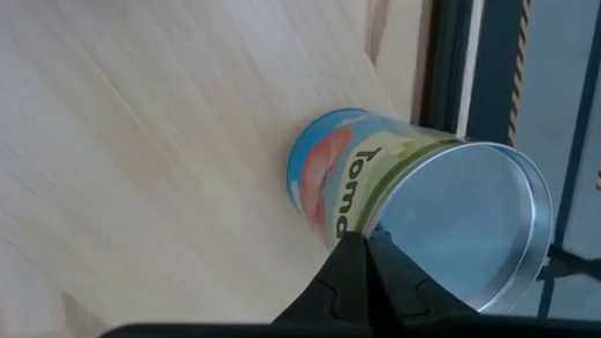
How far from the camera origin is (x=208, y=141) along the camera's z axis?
179mm

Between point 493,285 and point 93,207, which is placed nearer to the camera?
point 493,285

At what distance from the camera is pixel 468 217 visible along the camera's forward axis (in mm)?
125

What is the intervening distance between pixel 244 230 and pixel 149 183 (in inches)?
2.02

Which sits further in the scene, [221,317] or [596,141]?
[596,141]

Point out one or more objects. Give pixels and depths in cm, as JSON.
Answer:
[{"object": "blue-labelled silver-topped can", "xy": [408, 201], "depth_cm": 11.9}]

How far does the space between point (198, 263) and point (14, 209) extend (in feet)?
0.262

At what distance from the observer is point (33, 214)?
0.161m

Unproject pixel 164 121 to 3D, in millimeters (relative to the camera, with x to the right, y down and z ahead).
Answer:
(-61, -21, 171)

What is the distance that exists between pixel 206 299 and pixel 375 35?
0.616ft

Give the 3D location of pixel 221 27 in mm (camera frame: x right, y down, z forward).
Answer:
(-35, -64, 172)

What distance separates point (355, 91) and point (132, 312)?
6.20 inches

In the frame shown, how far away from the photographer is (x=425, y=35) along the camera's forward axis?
0.249m

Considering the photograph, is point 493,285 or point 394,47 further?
point 394,47

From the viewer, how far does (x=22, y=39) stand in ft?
0.493

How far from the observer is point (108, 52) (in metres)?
0.160

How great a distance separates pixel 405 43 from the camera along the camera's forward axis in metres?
0.247

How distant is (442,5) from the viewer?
9.33 inches
